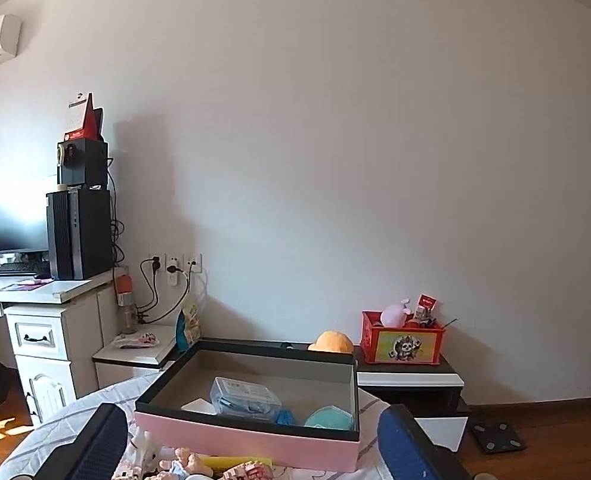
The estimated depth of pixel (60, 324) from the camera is 4 ft.
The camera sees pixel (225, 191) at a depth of 5 ft.
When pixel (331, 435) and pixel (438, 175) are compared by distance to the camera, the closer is pixel (331, 435).
